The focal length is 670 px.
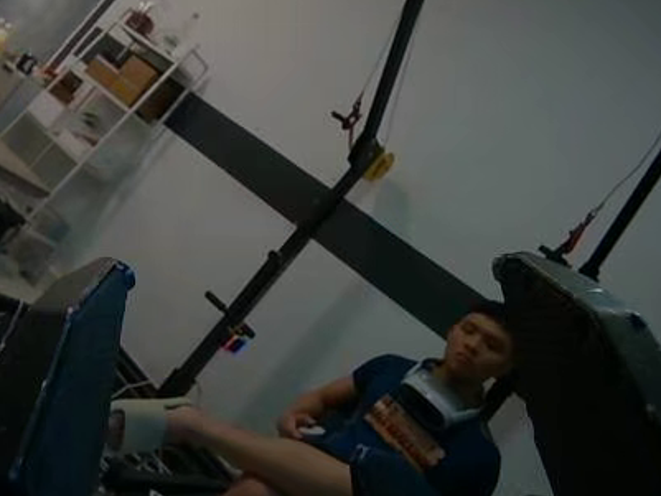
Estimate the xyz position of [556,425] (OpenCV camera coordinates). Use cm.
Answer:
(3.0, 2.4, 9.5)

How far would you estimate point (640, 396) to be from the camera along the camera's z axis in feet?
0.254

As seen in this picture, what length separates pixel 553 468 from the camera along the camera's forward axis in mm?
99

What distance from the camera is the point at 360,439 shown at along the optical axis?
176.7cm

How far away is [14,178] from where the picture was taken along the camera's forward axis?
3.416 feet

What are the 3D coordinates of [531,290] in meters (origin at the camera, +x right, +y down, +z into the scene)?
(0.029, 0.006, 0.103)

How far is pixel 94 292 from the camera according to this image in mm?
89

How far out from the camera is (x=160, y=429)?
1.334 m

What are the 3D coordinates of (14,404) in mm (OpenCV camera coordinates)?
(-34, 17, 70)

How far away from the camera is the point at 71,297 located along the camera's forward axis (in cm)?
8.7

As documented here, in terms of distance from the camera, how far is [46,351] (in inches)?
2.98

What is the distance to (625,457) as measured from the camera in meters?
0.080
